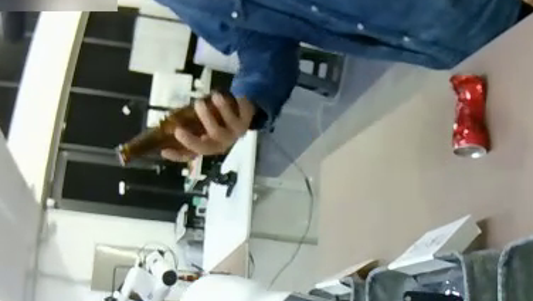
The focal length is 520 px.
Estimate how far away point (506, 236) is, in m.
0.70
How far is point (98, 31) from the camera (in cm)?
659.5
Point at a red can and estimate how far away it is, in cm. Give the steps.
Position in the image: (469, 115)
Endpoints: (469, 75), (471, 156)
Apparent span = √((471 − 469)² + (156 − 75)²) = 81 px
True span ≈ 12.7 cm
Depth = focal length × true span / apparent span = 520 × 12.7 / 81 = 81.5 cm
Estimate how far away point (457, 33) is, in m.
0.84
